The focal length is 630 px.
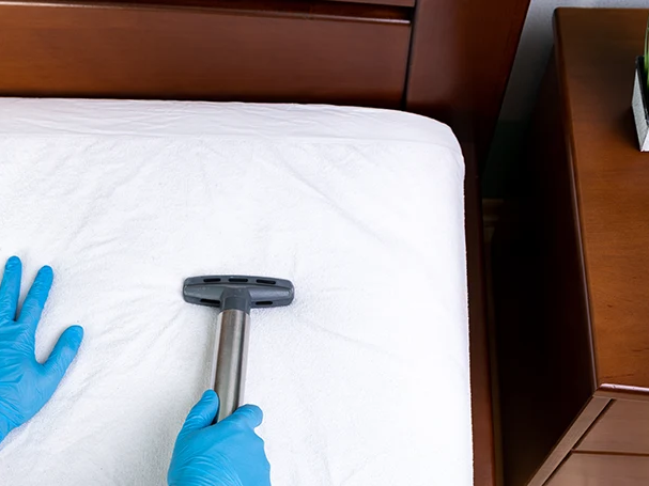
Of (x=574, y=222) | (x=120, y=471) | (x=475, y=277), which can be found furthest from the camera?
(x=475, y=277)

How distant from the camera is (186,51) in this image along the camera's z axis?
87 cm

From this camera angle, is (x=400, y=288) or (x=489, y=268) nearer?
(x=400, y=288)

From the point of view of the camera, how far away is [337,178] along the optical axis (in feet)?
2.72

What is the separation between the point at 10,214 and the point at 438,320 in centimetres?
56

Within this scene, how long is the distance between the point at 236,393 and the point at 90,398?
0.55 ft

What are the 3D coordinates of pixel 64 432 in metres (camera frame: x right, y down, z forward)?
(-0.29, 0.21, 0.69)

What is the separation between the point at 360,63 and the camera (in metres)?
0.89

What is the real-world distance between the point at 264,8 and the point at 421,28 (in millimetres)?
210

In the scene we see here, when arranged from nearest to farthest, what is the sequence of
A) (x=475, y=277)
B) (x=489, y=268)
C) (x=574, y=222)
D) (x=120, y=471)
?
(x=120, y=471)
(x=574, y=222)
(x=475, y=277)
(x=489, y=268)

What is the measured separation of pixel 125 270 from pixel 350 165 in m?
0.32

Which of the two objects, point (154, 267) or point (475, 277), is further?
point (475, 277)

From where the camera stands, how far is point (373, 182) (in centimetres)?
82

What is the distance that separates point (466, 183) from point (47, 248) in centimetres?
61

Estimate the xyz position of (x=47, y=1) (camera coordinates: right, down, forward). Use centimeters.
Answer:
(-36, -31, 81)

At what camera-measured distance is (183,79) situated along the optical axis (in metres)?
0.92

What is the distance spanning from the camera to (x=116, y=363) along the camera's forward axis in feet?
2.37

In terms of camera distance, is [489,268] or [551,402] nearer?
[551,402]

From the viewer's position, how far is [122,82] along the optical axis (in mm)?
921

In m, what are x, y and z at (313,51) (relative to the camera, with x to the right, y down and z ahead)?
(-0.01, -0.27, 0.87)

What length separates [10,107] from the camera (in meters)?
0.89

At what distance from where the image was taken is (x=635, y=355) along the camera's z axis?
680mm

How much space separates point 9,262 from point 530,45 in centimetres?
85
